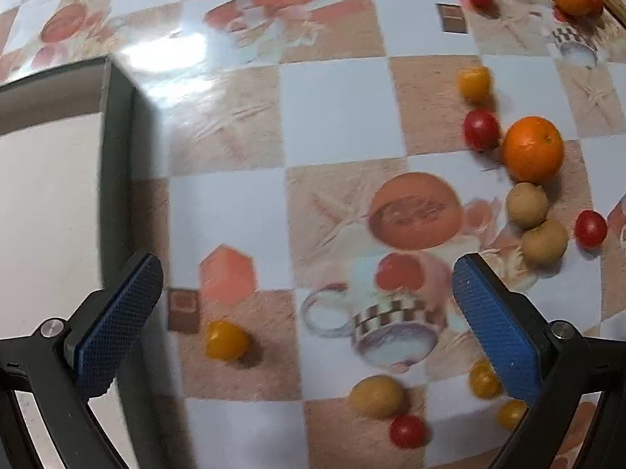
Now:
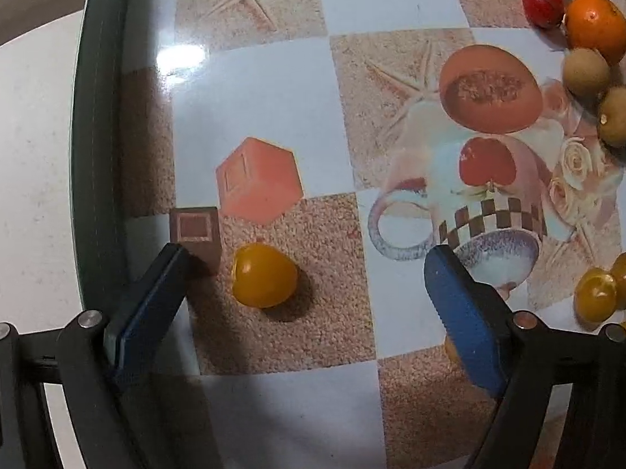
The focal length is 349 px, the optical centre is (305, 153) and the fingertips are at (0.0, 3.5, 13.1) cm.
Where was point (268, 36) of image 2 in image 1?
[239, 164]
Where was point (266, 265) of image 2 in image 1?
[228, 333]
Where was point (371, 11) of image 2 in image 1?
[322, 144]
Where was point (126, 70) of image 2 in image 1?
[134, 178]
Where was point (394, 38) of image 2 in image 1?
[336, 170]
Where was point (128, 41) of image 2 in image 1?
[134, 152]
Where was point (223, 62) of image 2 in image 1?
[204, 183]
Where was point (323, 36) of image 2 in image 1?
[281, 167]
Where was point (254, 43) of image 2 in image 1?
[228, 169]
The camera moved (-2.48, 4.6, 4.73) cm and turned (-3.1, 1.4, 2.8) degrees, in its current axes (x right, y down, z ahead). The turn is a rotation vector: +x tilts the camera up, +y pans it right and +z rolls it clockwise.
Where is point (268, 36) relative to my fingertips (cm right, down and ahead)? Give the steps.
Same point in image 1: (239, 164)
Lens distortion: small
Without the rotation = (239, 164) rotated by (3.1, -1.4, -2.8) degrees = (230, 149)
Disparity in y = 149 - 36 = 113 px
Pixels from centre = 149 - 153 = -4 px
Depth = (focal length · move down - pixels from centre · move ahead) / disparity = (349 · 4.6 - (-4) · 4.73) / 113 = (1605.4 - (-18.92)) / 113 = 1624.32 / 113 = 14.4 cm
Right of the camera ≈ -1.6 cm
Down from the camera ≈ -5.1 cm
From the fingertips = (right, down, depth) - fingertips = (-1.6, -5.1, 14.4) - (0.0, 3.5, 13.1) = (-1.6, -8.6, 1.3) cm
Is that point where the fingertips would close? no
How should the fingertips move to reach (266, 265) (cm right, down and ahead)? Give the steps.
Same point in image 1: (228, 333)
Lens distortion: too large to triangulate
Depth ≈ 10.3 cm
Right of the camera = (x - centre x) · depth / focal length = (266 - 305) · 10.3 / 349 = -1.2 cm
Down from the camera = (y - centre y) · depth / focal length = (265 - 153) · 10.3 / 349 = 3.3 cm
From the fingertips = (right, down, depth) - fingertips = (-1.2, 3.3, 10.3) - (0.0, 3.5, 13.1) = (-1.2, -0.2, -2.8) cm
Is that point where the fingertips would close? maybe
